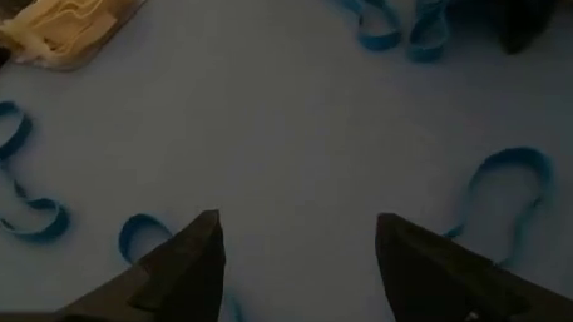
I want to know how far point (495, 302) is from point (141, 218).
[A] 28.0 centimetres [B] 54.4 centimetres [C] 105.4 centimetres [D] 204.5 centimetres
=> A
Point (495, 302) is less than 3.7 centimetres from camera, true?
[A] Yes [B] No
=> B
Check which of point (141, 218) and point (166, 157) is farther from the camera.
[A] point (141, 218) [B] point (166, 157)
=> B
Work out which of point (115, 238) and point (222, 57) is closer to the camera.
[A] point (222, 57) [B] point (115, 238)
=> B
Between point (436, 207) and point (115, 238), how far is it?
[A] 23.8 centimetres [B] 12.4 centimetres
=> A
